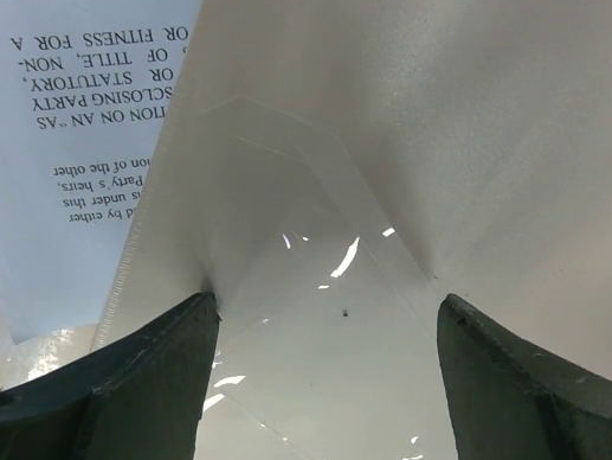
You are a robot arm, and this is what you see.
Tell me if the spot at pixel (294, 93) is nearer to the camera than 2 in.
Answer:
no
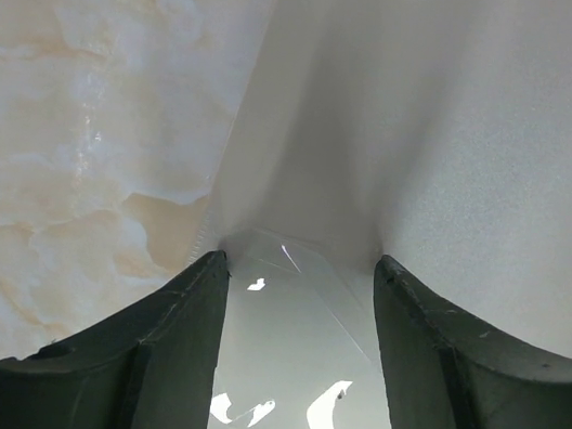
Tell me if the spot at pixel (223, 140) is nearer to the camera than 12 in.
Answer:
yes
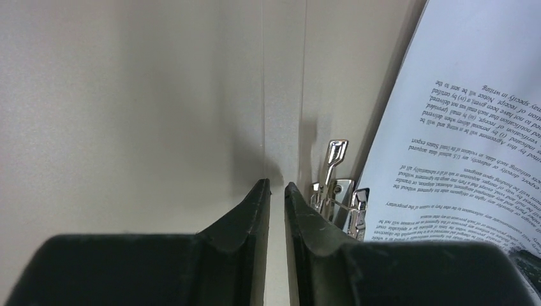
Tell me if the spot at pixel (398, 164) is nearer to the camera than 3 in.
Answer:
no
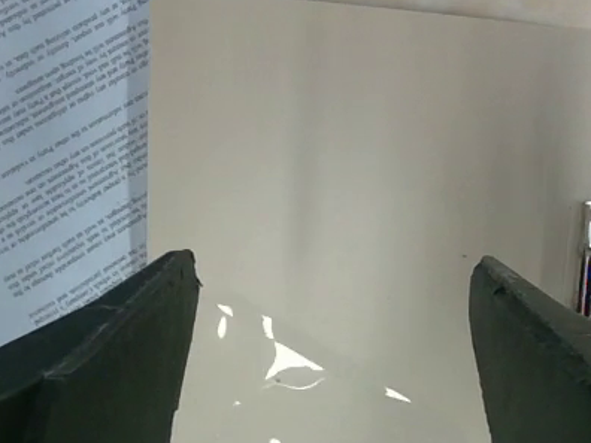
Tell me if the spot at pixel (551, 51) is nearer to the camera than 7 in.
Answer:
no
